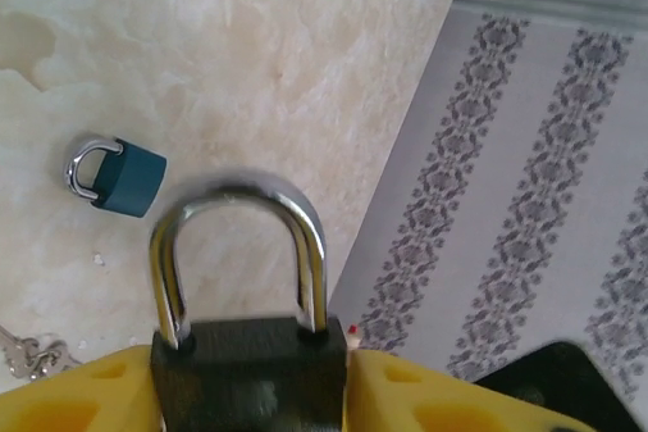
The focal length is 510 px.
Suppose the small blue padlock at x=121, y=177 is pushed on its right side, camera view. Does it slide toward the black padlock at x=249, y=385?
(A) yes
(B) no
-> (B) no
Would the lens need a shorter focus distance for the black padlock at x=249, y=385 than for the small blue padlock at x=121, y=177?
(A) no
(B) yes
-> (B) yes
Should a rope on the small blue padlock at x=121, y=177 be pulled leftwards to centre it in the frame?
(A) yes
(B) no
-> (B) no
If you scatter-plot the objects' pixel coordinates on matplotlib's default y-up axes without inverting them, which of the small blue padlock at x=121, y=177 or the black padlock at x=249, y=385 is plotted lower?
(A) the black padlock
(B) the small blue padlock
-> (B) the small blue padlock
